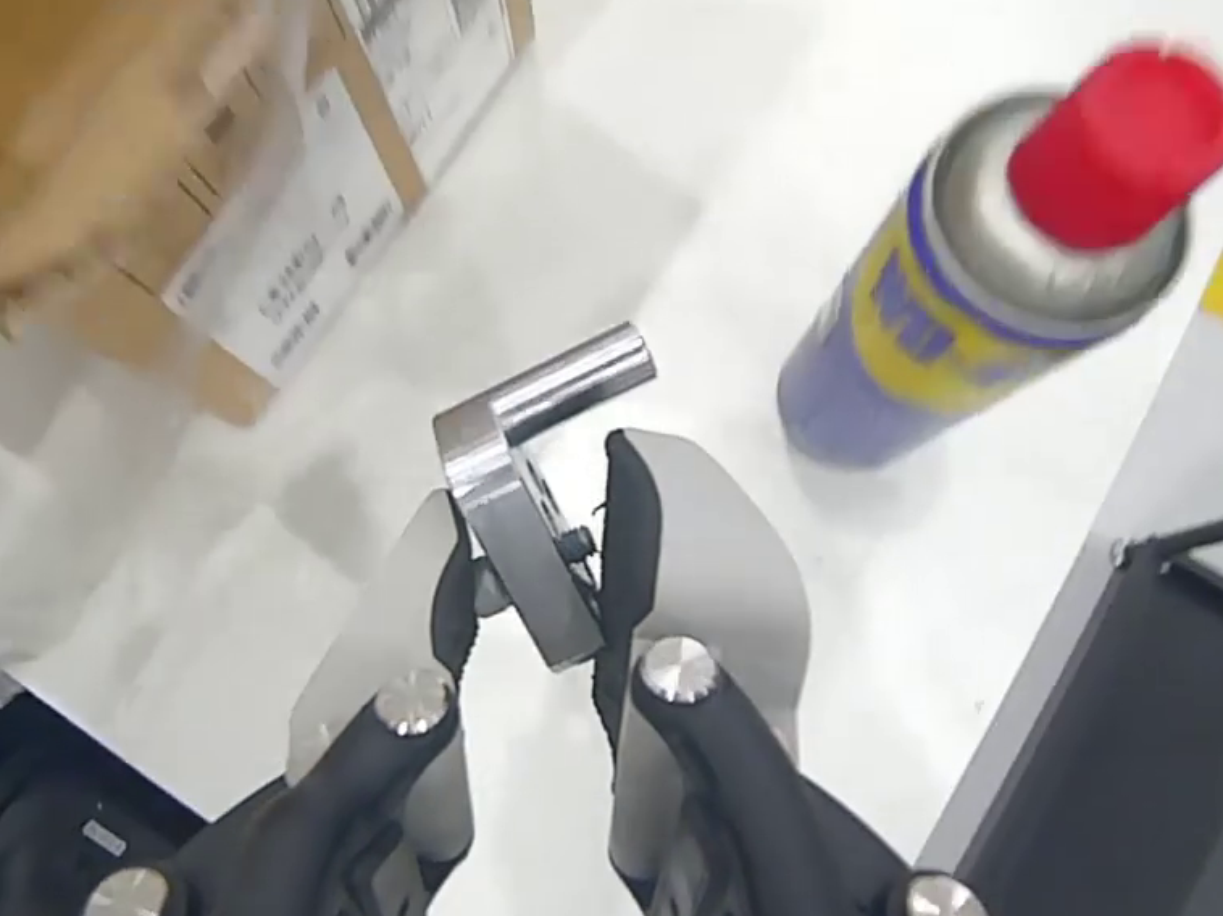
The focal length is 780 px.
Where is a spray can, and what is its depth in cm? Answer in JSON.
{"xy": [1031, 237], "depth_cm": 16.1}
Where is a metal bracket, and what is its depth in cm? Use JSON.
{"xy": [536, 557], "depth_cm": 11.3}
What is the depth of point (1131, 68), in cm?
13.7
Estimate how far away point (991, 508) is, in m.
0.313
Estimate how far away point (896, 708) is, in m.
0.307
